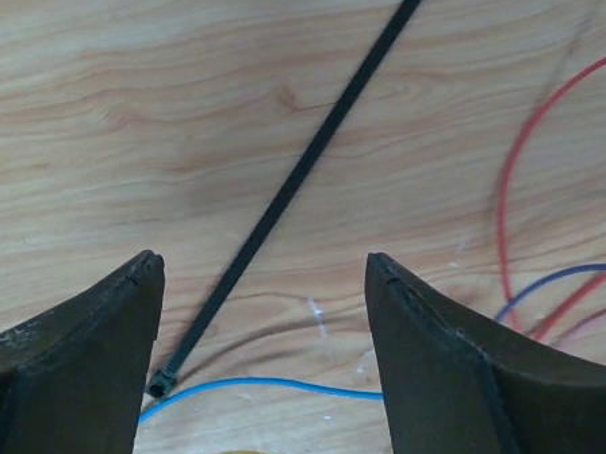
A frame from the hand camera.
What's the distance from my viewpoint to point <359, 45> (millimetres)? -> roughly 160 mm
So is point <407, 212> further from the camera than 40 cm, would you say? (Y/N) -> N
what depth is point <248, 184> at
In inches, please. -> roughly 6.5 in
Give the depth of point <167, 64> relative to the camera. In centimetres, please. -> roughly 16.0 cm
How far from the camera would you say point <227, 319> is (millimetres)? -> roughly 173 mm
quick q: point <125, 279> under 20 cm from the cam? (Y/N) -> Y
